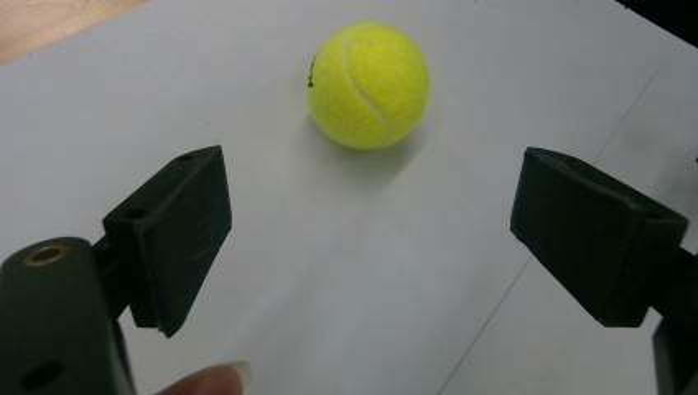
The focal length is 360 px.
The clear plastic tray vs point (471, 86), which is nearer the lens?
no clear plastic tray in this image
